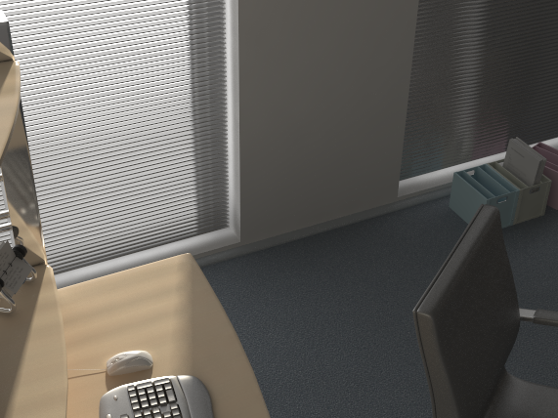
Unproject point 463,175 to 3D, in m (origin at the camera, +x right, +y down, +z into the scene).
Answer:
(0.85, -0.16, 3.98)

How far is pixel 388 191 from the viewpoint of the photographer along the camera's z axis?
13.1 feet

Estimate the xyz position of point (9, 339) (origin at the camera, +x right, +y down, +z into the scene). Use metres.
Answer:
(-0.63, 0.30, 2.06)

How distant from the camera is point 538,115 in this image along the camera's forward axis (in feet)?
14.1

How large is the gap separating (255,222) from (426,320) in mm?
1853

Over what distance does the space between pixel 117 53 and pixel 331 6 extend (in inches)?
33.1

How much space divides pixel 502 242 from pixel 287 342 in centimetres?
125

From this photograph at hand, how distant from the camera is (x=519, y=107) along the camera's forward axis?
419 cm

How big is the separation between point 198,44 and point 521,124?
1.84 m

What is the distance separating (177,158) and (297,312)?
0.77 meters

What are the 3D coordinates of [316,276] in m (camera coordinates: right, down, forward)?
(0.16, 0.28, 3.64)

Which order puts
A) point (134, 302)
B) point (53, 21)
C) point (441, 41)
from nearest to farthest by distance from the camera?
point (134, 302)
point (53, 21)
point (441, 41)

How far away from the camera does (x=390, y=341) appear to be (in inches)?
131

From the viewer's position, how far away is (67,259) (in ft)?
11.4

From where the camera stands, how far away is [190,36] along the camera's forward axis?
318 centimetres

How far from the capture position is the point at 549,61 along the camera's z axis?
411 cm

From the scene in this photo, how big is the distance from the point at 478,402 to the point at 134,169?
5.70ft

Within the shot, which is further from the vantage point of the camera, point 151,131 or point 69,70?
point 151,131

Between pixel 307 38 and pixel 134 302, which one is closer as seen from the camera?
pixel 134 302

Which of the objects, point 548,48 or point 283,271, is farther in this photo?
point 548,48

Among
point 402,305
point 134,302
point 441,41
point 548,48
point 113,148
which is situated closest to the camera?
point 134,302

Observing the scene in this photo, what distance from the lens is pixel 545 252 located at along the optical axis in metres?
3.80

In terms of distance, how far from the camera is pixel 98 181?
3330 millimetres
